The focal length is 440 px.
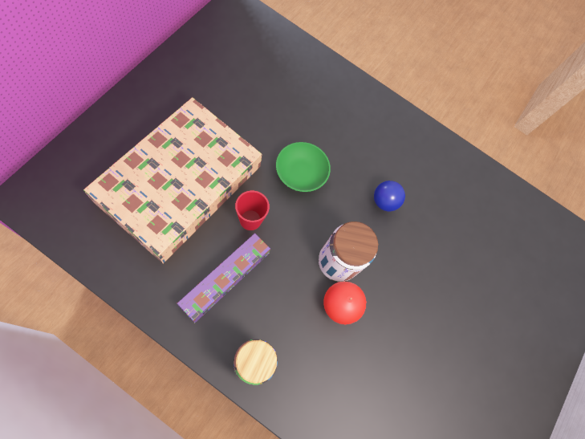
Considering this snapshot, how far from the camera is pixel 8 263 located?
166.1cm

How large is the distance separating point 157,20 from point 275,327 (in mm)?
756

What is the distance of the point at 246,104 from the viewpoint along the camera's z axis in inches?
40.25

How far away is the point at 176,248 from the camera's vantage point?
0.880m

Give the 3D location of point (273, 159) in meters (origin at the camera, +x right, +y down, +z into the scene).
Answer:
(-0.043, -0.135, 0.984)

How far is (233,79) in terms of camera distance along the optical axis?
1.041m

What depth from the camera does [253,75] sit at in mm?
1052

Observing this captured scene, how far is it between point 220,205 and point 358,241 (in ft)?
1.016

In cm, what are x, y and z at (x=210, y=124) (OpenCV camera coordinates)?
(-17.2, -19.9, 92.5)

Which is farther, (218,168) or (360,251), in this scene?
(218,168)

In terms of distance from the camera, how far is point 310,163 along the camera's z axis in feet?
3.244

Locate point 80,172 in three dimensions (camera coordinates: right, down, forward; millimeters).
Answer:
(-439, -98, 914)

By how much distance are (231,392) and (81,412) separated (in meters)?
0.426

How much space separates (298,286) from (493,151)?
64.48 inches

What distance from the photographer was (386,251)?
94.6cm

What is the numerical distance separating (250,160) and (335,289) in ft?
1.027

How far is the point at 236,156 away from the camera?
2.979ft

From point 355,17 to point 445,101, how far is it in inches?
25.51

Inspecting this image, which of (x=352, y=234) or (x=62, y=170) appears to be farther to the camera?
(x=62, y=170)

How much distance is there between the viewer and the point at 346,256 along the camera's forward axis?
30.82 inches

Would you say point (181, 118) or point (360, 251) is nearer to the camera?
point (360, 251)
